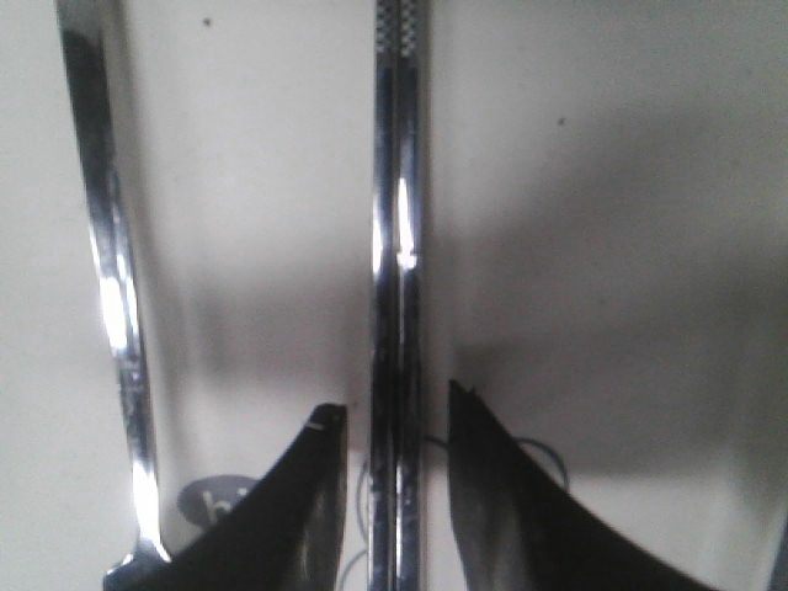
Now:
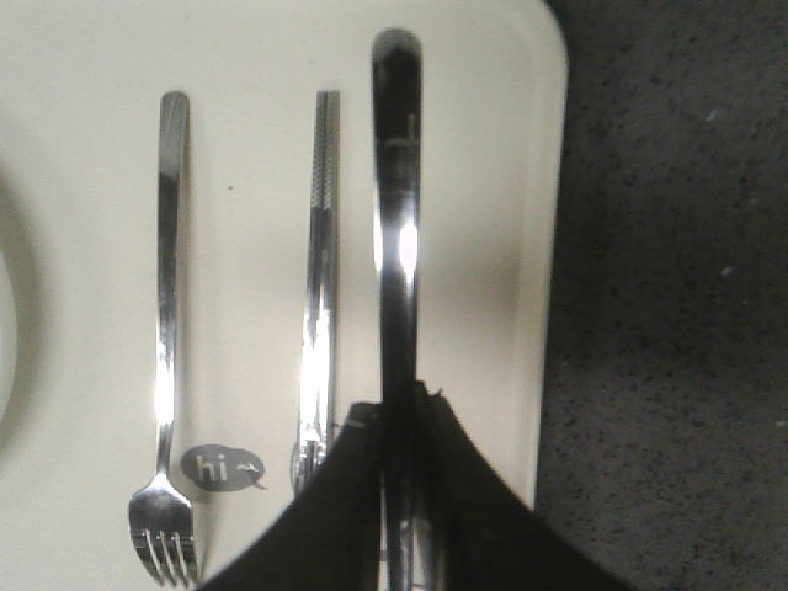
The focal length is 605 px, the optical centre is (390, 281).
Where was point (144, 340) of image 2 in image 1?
[86, 320]
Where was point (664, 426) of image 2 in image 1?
out of view
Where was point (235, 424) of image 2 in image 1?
[260, 444]
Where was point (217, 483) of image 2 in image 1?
hidden
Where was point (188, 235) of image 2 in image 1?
[137, 128]
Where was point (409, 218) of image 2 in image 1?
moved
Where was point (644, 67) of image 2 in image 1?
out of view
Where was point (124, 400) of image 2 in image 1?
[69, 418]
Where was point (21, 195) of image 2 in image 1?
out of view
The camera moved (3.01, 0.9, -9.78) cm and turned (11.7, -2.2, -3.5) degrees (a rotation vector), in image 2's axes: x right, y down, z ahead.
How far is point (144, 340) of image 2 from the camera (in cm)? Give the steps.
Match in image 1: (86, 320)
Lens distortion: small
Without the rotation = (86, 320) rotated by (-11.7, 2.2, 3.5) degrees = (100, 427)
Shift in y = 427 - 340 = 87 px
Pixels from centre = 427 - 281 = 146 px
Depth = (focal length · move down - pixels from centre · move ahead) / shift = (605 · 0.9 - 146 · (-9.78)) / 87 = (544.5 - (-1427.88)) / 87 = 1972.38 / 87 = 22.7 cm
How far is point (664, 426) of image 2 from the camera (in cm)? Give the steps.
Match in image 1: out of view, so can't triangulate
Depth ≈ 21.0 cm
